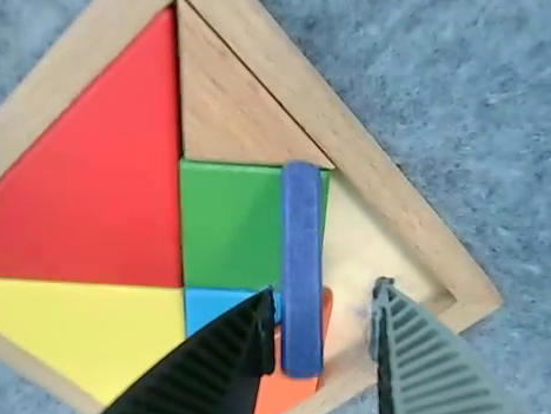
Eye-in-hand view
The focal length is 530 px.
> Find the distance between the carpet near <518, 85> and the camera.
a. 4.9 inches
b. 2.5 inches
a. 4.9 inches
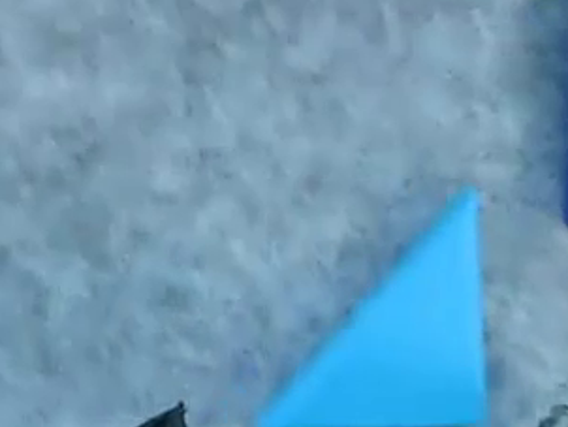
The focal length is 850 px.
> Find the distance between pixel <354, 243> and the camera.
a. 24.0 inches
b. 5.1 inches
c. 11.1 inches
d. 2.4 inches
b. 5.1 inches
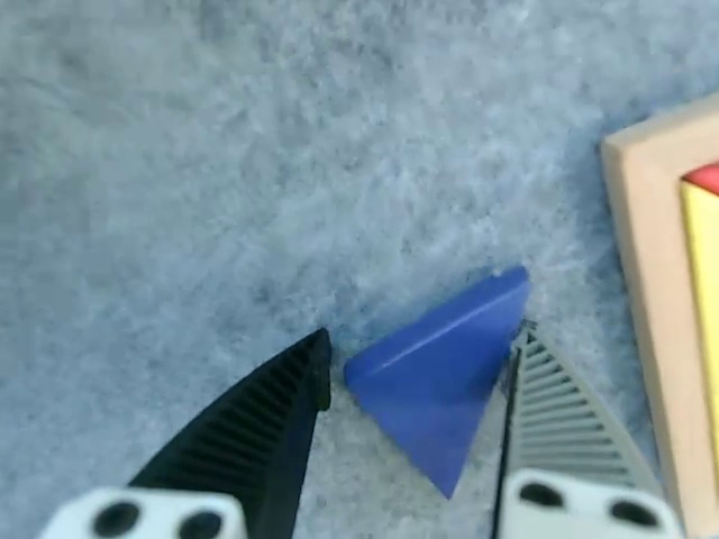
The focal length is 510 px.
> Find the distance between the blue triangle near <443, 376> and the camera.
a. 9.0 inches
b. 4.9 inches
b. 4.9 inches
